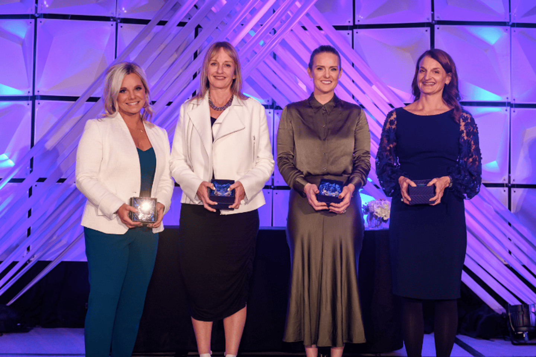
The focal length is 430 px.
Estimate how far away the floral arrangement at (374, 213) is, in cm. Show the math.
Edges: (376, 200), (376, 227)
Physical size ≈ 20.9 cm
Size in pixels = 227 - 200 = 27 px
Distance = focal length · physical size / size in pixels = 430 · 20.9 / 27 = 332.9 cm
